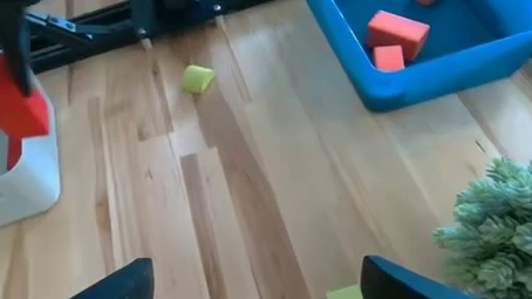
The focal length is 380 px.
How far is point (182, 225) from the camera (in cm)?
39.5
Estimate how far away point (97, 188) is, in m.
0.435
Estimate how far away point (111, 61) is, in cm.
53.5
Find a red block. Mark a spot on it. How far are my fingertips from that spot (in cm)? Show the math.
Where the fingertips would meet: pixel (262, 271), depth ≈ 10.9 cm
Red block: pixel (394, 29), depth ≈ 42.6 cm
Ahead = object depth - fingertip depth = 42.6 - 10.9 = 31.7 cm
Right of the fingertips ≈ 17.9 cm
Down from the fingertips ≈ -21.8 cm
Distance = sqrt(ahead^2 + right^2 + down^2) = sqrt(31.7^2 + 17.9^2 + (-21.8)^2) = 42.4 cm
